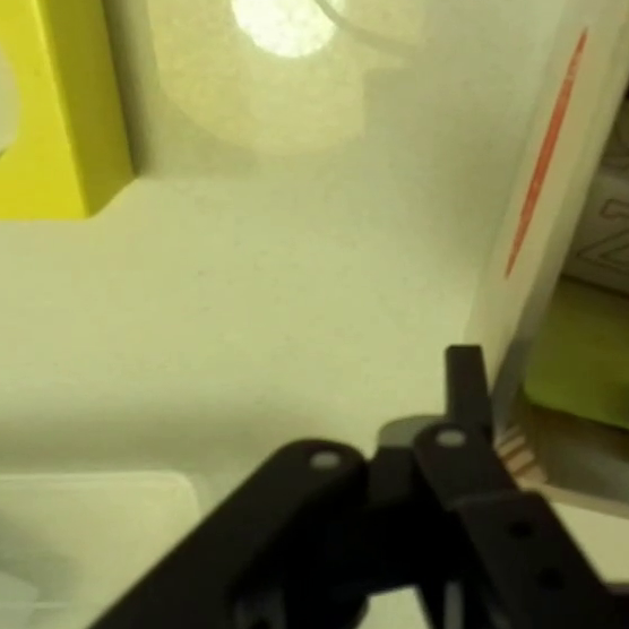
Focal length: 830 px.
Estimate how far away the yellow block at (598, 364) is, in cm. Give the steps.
Actual span ≈ 2.8 cm
Edges: (584, 418), (617, 295)
Span in the image = √((617 − 584)² + (418 − 295)²) = 127 px
Distance = focal length × actual span / span in the image = 830 × 2.8 / 127 = 18.3 cm
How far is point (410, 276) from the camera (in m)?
0.224
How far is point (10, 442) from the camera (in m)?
0.255
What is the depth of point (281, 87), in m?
0.202
